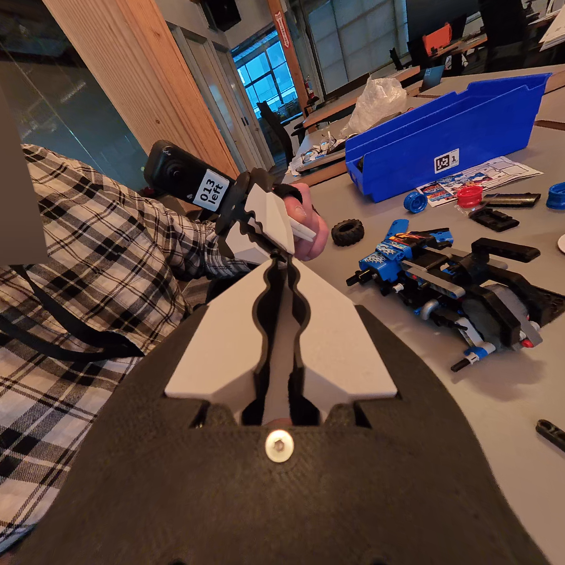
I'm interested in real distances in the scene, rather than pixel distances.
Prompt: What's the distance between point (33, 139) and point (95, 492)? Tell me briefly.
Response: Approximately 359.2 cm.

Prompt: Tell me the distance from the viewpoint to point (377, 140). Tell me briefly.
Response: I'd estimate 58.7 cm.

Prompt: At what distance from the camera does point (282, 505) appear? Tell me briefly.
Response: 4.2 cm or so.

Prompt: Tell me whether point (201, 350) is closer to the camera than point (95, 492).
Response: No

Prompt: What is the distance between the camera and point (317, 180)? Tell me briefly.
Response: Estimated at 76.5 cm.

